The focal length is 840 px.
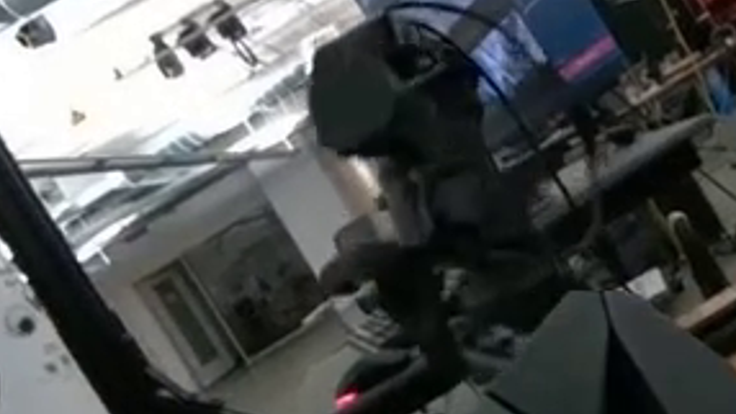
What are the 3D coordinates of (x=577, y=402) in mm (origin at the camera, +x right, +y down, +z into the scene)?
(18, 17, 71)

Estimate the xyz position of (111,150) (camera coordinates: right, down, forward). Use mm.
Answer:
(-1419, -326, 5075)

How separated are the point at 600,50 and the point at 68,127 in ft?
14.509

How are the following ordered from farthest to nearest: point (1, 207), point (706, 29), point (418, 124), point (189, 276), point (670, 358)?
point (706, 29)
point (189, 276)
point (1, 207)
point (418, 124)
point (670, 358)

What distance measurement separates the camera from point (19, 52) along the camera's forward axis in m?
4.396

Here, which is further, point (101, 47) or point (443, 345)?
point (101, 47)

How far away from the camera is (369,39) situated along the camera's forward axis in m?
0.604

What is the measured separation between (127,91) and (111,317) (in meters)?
4.472

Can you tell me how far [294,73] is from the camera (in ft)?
16.947

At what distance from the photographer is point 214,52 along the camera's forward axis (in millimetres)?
5122

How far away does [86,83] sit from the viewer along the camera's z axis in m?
5.070

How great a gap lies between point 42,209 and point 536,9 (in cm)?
69.5

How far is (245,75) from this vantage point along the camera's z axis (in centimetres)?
513.4

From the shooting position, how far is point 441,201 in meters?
0.573

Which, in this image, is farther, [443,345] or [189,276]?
[189,276]

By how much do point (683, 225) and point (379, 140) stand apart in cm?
150.2

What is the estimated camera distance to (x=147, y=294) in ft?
16.406

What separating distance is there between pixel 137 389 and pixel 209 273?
170.55 inches

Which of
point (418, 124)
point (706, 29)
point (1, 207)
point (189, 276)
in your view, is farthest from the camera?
point (706, 29)

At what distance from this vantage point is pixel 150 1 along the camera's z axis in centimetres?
511.8

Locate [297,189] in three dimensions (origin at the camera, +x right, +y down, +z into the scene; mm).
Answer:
(-401, -110, 5214)

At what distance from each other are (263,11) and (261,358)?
80.56 inches

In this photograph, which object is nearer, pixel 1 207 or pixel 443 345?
pixel 443 345
